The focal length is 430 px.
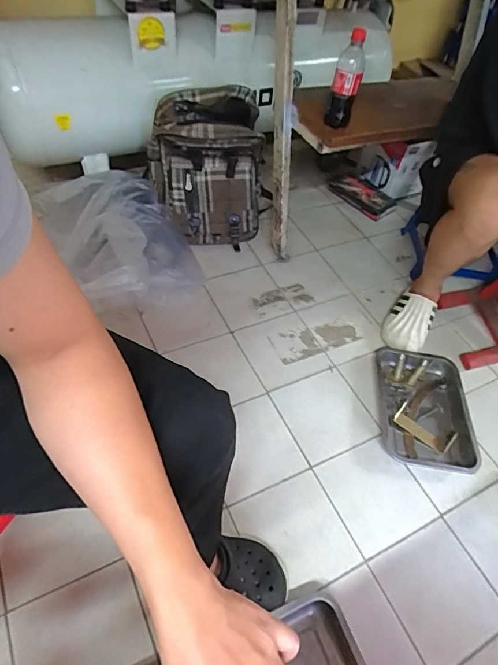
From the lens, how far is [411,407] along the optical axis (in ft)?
3.314

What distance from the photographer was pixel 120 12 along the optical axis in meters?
0.971

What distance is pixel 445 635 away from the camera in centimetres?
75.0

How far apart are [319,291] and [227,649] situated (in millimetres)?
1001

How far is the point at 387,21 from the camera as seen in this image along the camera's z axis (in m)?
1.153

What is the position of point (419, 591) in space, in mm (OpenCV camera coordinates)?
(312, 473, 788)

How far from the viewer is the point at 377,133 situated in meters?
1.028

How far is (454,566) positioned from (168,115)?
1.144m

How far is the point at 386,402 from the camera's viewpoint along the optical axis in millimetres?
1021

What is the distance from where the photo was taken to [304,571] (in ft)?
2.582

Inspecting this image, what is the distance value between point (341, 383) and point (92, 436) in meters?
0.792

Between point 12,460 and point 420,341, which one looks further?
point 420,341

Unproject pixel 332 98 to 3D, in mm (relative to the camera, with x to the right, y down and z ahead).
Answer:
(175, -491, 906)

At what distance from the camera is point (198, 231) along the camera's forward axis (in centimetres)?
119.3

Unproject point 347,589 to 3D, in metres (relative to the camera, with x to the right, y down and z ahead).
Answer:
(0.177, 0.463, 0.777)

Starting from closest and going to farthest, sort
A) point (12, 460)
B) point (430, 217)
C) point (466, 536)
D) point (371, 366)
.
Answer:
point (12, 460)
point (466, 536)
point (371, 366)
point (430, 217)

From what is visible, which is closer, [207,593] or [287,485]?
[207,593]

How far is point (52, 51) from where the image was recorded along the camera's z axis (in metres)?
0.968

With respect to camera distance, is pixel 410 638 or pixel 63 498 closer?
pixel 63 498

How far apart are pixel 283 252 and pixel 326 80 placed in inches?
17.77

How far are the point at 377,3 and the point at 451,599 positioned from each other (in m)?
1.375

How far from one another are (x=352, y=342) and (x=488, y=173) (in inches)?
19.96

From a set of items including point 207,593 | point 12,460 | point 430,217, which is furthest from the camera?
point 430,217
